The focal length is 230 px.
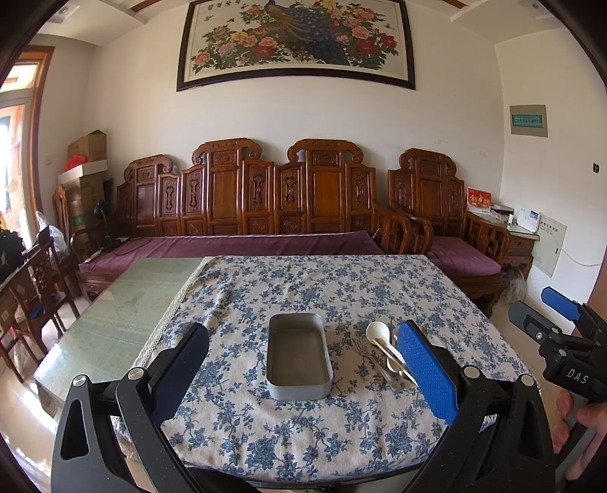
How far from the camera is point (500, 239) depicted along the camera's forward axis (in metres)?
1.155

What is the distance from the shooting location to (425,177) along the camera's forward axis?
1.508 metres

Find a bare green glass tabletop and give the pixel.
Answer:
(125, 303)

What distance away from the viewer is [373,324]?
0.536 meters

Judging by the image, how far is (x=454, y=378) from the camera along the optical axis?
0.064 meters

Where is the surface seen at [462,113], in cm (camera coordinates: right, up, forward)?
(133.4, 121.5, 132.9)

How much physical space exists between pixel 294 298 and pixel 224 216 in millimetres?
1098

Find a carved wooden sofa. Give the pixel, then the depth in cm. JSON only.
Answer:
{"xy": [265, 205], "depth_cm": 155.5}

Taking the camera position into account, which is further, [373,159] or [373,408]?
[373,159]

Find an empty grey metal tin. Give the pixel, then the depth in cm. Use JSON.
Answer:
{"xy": [298, 357], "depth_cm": 48.6}

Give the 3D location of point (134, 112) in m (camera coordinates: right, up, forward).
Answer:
(-1.422, 1.228, 1.292)

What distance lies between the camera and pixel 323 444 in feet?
0.974

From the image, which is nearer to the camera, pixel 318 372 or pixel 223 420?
pixel 223 420

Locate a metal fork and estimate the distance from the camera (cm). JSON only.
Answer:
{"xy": [375, 363], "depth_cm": 45.1}

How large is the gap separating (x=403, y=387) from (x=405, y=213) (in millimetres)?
1117

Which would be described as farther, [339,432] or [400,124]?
[400,124]

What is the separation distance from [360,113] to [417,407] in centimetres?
170.3

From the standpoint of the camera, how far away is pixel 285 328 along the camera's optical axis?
1.839 feet

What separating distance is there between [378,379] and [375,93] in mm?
1752

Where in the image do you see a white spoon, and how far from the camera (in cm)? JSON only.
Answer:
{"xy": [377, 334], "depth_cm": 52.6}

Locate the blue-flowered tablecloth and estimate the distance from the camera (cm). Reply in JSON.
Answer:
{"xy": [304, 292], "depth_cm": 73.1}

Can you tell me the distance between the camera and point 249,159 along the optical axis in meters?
1.488

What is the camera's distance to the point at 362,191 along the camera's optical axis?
1543 mm
